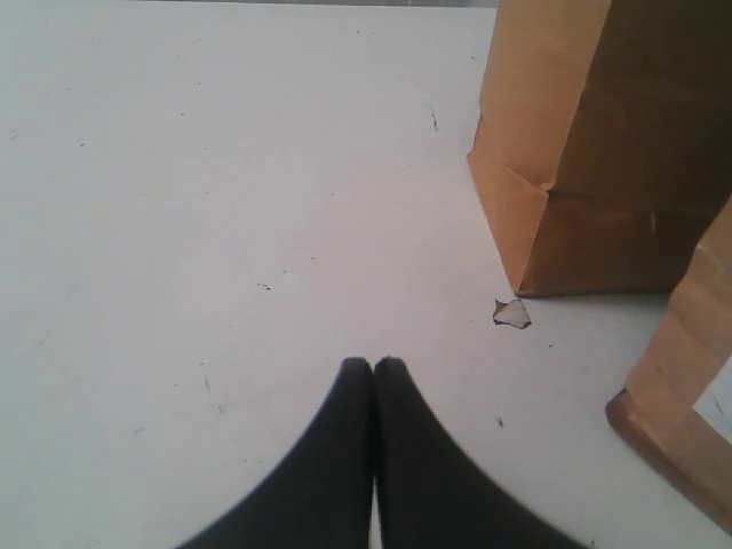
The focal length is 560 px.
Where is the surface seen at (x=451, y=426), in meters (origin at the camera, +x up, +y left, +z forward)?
(-0.082, -0.040, 0.260)

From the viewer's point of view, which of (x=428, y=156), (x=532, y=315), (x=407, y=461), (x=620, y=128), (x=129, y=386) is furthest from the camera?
(x=428, y=156)

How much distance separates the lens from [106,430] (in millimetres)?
255

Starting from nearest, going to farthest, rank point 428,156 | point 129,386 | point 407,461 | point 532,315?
point 407,461
point 129,386
point 532,315
point 428,156

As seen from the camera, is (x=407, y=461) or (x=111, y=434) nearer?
(x=407, y=461)

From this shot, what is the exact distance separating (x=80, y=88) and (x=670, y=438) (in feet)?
1.679

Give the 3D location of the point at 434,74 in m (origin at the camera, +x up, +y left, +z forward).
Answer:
(0.165, -0.066, 0.534)

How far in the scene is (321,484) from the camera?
72 mm

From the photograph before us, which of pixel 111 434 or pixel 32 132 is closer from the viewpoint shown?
pixel 111 434

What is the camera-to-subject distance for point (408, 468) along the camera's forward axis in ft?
0.250

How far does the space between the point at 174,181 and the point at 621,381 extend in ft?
1.018

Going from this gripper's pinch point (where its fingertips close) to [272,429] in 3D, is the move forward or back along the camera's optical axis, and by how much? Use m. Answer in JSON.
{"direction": "forward", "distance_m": 0.137}

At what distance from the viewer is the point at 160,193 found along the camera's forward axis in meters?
0.389

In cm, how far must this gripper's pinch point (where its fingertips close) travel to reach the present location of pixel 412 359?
17.1

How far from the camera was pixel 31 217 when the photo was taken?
366 mm

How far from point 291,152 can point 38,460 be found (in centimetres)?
26.4

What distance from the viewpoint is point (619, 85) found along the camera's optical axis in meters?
0.234

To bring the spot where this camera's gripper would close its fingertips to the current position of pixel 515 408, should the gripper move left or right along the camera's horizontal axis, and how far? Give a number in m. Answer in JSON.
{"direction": "right", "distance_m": 0.070}

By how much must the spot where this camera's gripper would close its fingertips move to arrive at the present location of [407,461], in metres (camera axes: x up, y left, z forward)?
(0.003, -0.004, -0.042)

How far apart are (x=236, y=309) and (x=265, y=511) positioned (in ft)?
0.826

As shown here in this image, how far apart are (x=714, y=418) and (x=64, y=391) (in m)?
0.278

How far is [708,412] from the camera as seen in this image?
0.694ft

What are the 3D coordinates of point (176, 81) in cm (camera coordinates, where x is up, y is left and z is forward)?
(15.3, 17.1, 51.7)

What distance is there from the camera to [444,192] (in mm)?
397

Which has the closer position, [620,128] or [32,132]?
[620,128]

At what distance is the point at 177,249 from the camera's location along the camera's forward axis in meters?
0.346

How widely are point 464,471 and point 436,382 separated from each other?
0.678ft
